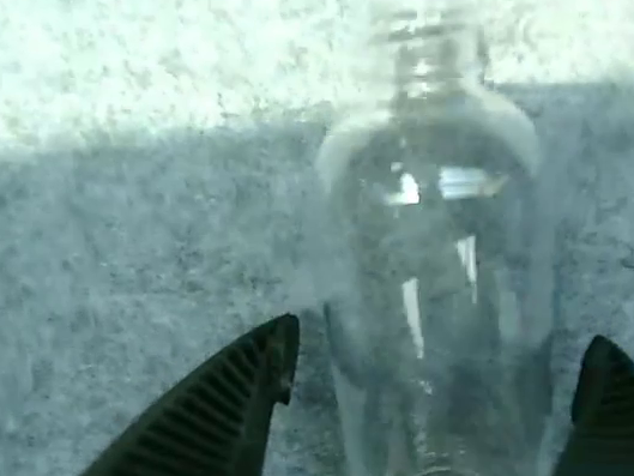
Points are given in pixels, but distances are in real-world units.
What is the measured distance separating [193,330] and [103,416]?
0.039 m

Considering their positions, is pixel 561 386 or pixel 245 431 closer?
pixel 245 431

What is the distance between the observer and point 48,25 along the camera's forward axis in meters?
0.106

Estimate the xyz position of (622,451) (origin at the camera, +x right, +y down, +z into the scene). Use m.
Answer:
(0.048, 0.033, 0.083)

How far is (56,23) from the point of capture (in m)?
0.106

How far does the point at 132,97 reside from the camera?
0.110 m

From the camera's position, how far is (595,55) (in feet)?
0.325

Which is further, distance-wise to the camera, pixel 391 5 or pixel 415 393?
pixel 415 393

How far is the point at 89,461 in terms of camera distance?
0.506ft

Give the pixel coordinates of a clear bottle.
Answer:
(439, 220)

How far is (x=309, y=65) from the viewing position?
105mm

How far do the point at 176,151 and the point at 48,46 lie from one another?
3.1 cm

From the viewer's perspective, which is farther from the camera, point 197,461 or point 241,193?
point 241,193

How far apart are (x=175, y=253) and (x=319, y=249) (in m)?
0.033

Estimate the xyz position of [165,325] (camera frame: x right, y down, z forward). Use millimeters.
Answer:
(-36, 21, 133)

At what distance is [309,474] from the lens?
0.150 metres

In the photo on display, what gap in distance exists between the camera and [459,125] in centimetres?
10.5

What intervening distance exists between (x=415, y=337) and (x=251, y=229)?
0.141 ft
